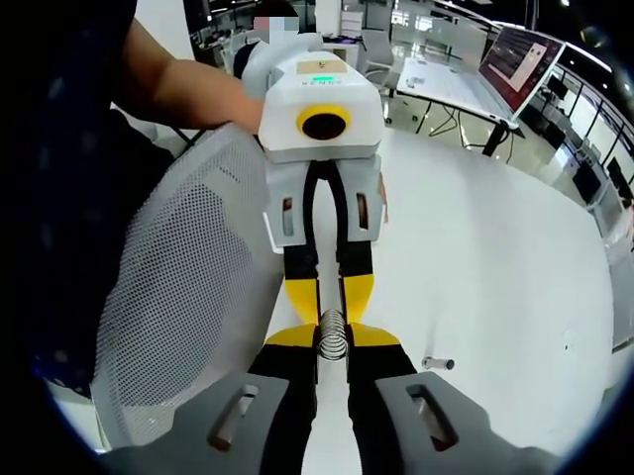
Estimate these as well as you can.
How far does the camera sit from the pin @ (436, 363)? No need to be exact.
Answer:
Approx. 17 centimeters
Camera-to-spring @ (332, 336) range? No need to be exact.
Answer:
Approx. 10 centimeters
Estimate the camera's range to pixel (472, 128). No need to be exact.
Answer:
Approx. 188 centimeters
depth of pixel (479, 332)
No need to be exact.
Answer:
Approx. 21 centimeters
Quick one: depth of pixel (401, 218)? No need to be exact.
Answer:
Approx. 32 centimeters
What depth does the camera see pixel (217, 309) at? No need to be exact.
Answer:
Approx. 22 centimeters
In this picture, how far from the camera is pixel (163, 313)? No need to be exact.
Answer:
Approx. 15 centimeters
